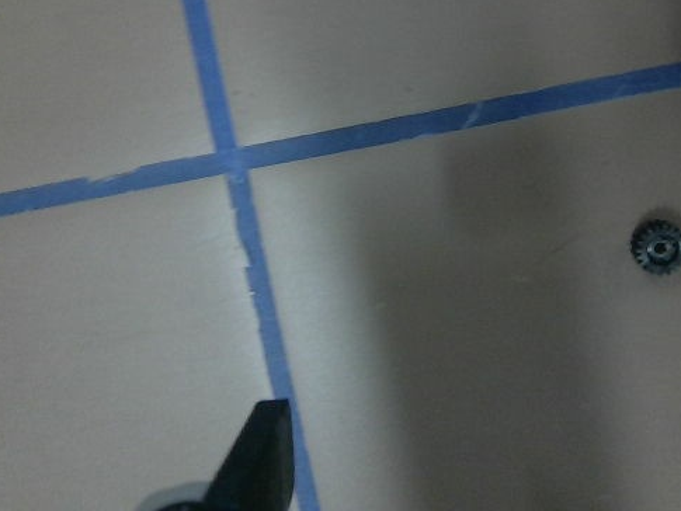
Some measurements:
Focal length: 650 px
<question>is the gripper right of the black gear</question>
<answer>No.</answer>
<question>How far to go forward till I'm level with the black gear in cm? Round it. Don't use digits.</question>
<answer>Twelve centimetres.</answer>
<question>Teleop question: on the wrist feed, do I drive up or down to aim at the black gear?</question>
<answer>Up.</answer>
